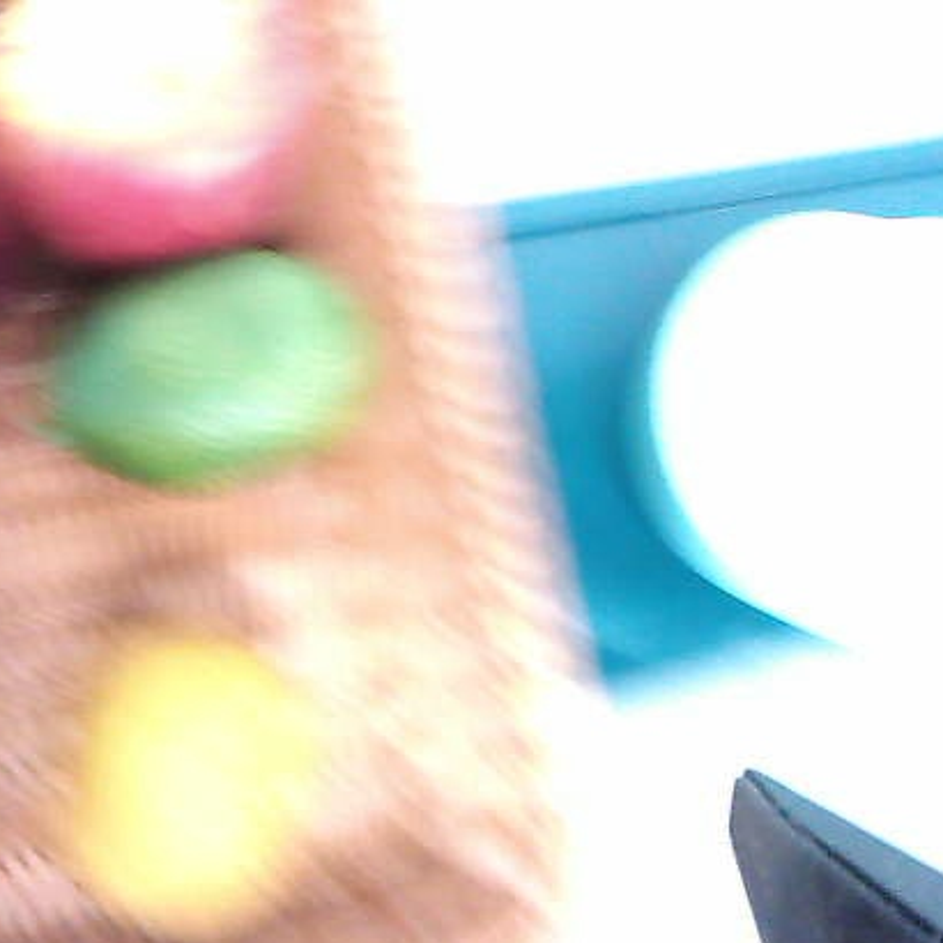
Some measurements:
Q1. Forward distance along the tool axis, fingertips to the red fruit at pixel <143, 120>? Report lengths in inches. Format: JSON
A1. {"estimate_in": 6.2}

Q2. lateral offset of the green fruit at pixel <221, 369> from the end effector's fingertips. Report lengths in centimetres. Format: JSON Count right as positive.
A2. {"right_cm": -3.2}

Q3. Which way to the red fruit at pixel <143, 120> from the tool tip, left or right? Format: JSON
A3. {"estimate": "left"}

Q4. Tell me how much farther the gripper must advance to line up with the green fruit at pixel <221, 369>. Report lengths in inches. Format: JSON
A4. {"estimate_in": 6.0}

